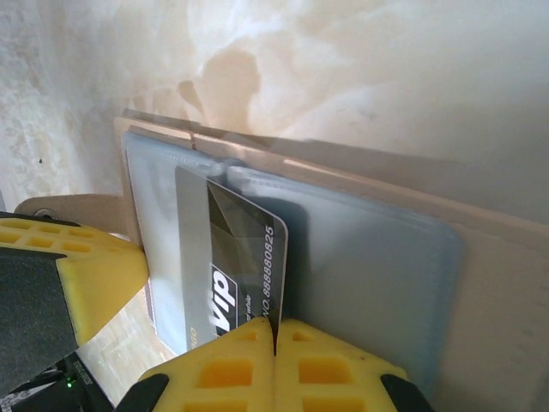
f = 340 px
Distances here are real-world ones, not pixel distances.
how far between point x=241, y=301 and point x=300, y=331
Estimated: 2.5 centimeters.
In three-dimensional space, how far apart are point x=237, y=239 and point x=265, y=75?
Estimated: 4.5 centimeters.
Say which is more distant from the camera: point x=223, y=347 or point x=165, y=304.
Point x=165, y=304, by depth.
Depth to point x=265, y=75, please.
8.8 centimeters or so.
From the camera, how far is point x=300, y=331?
I'd say 8.2 centimeters.
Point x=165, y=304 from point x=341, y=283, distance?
Somewhere around 9.5 centimeters.
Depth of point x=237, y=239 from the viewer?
I'd say 9.6 centimeters.
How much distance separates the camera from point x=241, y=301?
Estimated at 10.0 centimeters.
